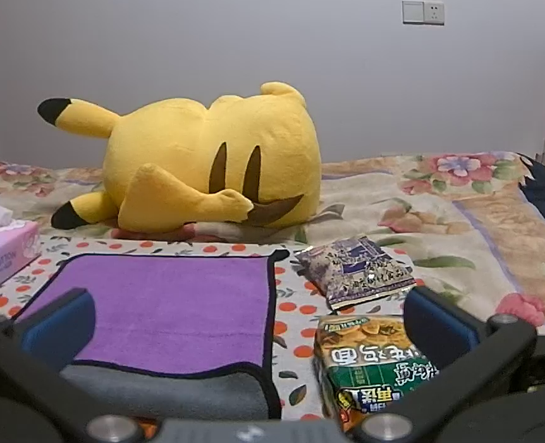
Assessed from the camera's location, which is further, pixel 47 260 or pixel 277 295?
pixel 47 260

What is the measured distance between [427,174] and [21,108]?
173.2 cm

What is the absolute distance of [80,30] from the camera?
1.709 m

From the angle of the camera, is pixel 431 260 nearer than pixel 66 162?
Yes

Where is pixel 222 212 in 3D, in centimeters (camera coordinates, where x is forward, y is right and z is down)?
(72.3, -7.7, -1.4)

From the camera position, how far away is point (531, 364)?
82 millimetres

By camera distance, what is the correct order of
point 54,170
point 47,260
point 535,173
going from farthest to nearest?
point 54,170, point 535,173, point 47,260

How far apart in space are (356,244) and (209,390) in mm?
311

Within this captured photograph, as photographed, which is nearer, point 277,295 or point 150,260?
point 277,295

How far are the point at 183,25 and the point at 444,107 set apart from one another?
1083mm

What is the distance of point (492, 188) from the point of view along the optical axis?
0.927 metres

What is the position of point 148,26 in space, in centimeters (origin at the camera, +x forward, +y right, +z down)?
(169.9, -49.1, -77.0)

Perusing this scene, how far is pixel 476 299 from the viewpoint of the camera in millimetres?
542

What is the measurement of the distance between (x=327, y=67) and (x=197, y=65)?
50.9 centimetres

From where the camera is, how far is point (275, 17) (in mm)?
1667

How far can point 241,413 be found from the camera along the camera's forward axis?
337 millimetres

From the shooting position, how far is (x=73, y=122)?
77.2 cm

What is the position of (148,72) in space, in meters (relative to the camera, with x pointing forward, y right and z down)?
(1.764, -0.496, -0.591)

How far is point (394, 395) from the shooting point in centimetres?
33.2

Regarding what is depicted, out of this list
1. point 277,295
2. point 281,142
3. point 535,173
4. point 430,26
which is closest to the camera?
point 277,295

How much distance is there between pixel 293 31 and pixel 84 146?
1002 millimetres

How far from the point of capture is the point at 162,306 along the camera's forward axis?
52.0 centimetres

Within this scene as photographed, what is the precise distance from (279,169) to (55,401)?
0.688 meters
